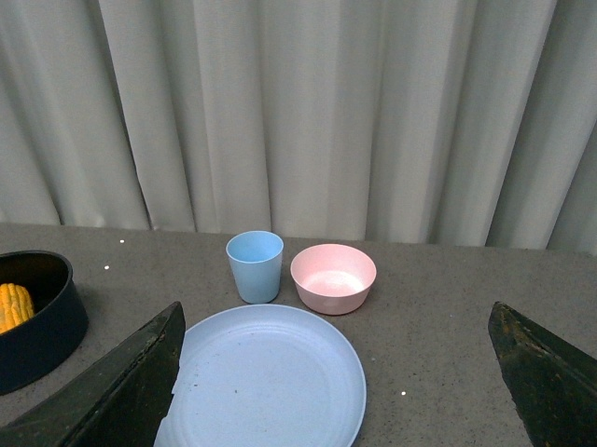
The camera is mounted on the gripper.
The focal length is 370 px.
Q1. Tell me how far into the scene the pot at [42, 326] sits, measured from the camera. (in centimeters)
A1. ~41 centimeters

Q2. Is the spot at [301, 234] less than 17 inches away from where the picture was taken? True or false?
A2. False

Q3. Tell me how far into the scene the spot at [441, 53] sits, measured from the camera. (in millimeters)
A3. ~506 millimeters

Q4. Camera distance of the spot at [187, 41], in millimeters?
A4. ~541 millimeters

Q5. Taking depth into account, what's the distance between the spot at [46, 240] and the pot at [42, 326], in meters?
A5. ~0.34 meters

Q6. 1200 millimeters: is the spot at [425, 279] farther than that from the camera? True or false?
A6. False

